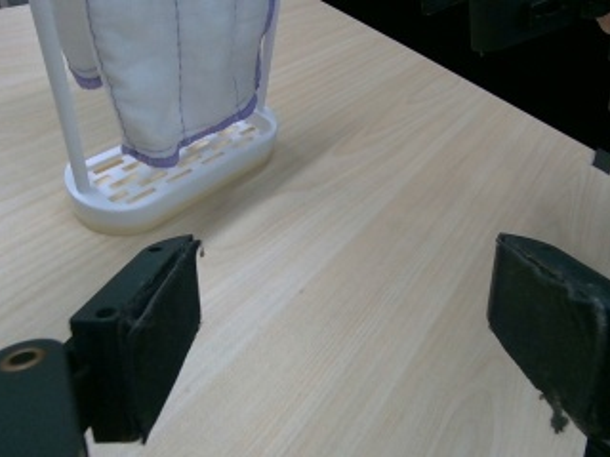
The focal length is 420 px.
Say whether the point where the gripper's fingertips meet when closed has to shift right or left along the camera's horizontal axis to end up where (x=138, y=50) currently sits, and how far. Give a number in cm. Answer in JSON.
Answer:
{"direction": "left", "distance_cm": 8.9}

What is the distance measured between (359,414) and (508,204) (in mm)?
252

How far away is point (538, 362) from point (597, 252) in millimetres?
356

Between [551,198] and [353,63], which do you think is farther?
[353,63]

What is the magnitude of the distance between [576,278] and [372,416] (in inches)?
7.08

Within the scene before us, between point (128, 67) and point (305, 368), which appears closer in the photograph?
point (128, 67)

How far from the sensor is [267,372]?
0.229 meters

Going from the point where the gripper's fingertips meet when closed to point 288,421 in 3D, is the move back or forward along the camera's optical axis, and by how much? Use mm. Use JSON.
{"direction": "forward", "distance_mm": 102}

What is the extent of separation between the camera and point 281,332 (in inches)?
9.72

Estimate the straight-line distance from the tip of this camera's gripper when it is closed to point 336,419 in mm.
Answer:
143

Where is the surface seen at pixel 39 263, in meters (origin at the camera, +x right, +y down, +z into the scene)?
(-0.155, 0.021, 0.242)

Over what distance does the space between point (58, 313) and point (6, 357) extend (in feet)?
0.629

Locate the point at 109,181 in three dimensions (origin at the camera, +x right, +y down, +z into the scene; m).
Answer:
(-0.130, -0.031, 0.277)

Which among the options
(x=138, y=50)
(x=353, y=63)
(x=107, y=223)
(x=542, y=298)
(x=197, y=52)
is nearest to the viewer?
(x=542, y=298)

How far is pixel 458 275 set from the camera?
0.308m

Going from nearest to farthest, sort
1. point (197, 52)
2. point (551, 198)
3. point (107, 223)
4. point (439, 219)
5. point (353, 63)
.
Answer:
point (197, 52), point (107, 223), point (439, 219), point (551, 198), point (353, 63)

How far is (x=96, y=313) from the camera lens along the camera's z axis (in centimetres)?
6.4

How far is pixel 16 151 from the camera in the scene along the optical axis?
29.2 centimetres

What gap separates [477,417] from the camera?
0.238m

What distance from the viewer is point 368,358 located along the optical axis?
9.76 inches

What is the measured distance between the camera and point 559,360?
73mm

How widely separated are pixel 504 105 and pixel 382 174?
0.253 m

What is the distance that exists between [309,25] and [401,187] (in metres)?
0.295

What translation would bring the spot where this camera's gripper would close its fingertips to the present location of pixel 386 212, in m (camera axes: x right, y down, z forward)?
(0.054, -0.021, 0.221)

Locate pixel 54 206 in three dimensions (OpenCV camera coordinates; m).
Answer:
(-0.162, -0.014, 0.270)

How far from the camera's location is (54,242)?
9.98 inches

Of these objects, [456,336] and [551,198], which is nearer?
[456,336]
